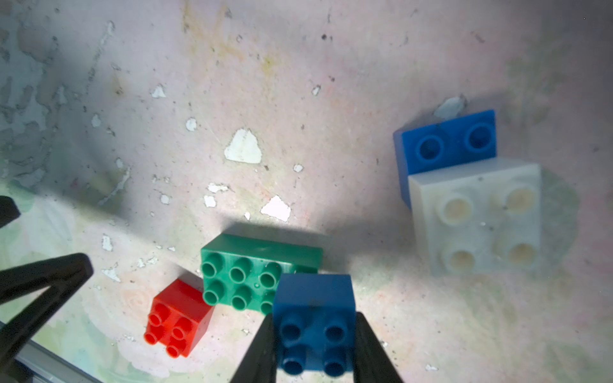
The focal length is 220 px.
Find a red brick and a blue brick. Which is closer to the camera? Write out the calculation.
Red brick: at (179, 318), depth ≈ 13.3 cm
Blue brick: at (313, 295), depth ≈ 8.6 cm
Comparison: 8.6 < 13.3
Answer: blue brick
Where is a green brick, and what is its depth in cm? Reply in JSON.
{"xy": [245, 265], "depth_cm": 11.3}
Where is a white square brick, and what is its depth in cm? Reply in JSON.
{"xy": [477, 216], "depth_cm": 6.7}
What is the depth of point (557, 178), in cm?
9.5
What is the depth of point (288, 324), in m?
0.080
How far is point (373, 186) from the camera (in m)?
0.111
